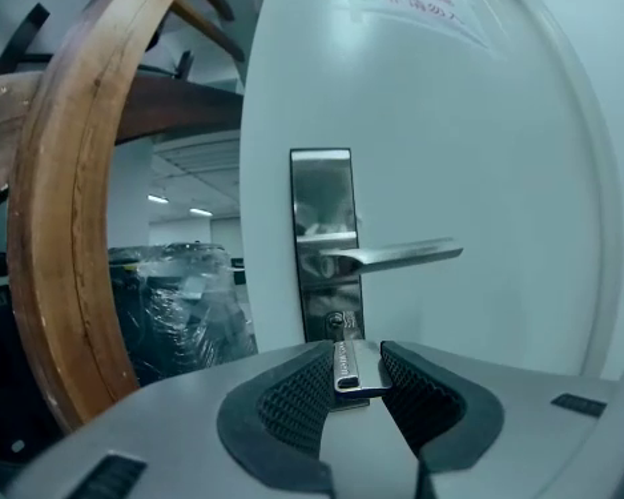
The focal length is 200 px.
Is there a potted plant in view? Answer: No, there isn't one.
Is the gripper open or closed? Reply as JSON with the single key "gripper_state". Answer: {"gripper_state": "closed"}
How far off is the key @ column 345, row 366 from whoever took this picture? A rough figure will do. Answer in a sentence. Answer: The depth of the key @ column 345, row 366 is 10 centimetres.
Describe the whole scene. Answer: A pale door with a metal lever handle and a tall metal lock plate fills much of the view, and the gripper's dark, textured fingers hold a silver key at the keyhole. On the left is a curved piece of brown wood, with something dark wrapped in clear plastic behind it. Farther back is an indoor space with lights on the ceiling.
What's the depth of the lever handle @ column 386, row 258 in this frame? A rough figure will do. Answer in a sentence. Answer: The lever handle @ column 386, row 258 appears at a camera distance of 15 centimetres.
